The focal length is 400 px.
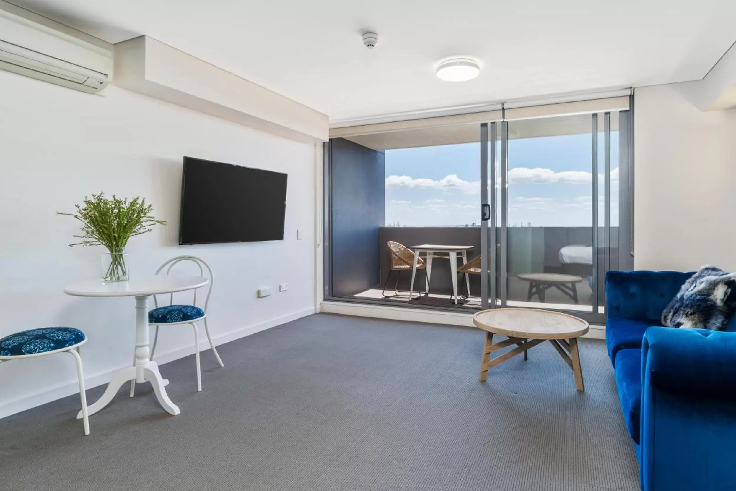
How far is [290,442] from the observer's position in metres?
2.16

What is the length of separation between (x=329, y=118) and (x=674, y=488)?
189 inches

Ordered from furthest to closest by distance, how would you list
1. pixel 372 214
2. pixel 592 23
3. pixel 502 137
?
1. pixel 372 214
2. pixel 502 137
3. pixel 592 23

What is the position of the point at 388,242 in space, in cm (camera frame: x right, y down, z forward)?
(36, -5, 659)

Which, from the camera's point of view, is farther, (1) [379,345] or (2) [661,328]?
(1) [379,345]

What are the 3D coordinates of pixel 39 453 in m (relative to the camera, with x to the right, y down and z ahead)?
(-1.66, 1.06, 2.15)

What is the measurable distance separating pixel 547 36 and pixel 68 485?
12.3 feet

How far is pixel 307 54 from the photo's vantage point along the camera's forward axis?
3185 millimetres

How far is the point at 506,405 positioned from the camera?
2496 millimetres

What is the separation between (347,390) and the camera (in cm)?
282

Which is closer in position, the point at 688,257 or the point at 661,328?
the point at 661,328

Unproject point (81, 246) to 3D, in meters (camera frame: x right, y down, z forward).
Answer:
(-2.01, 0.01, 2.97)

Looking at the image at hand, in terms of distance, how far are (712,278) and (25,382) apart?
431cm

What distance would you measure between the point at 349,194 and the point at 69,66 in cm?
379

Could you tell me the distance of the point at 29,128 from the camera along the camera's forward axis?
2723 millimetres

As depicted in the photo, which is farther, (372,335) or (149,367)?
(372,335)

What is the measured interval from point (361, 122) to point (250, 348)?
300cm

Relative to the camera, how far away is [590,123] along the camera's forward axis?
4.01 meters

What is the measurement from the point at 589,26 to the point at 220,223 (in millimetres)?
3395

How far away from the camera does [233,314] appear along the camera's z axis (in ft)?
13.7

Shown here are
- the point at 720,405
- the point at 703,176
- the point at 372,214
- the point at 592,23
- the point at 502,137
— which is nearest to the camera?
the point at 720,405

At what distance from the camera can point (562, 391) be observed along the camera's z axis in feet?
8.76

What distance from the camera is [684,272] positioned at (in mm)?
3051
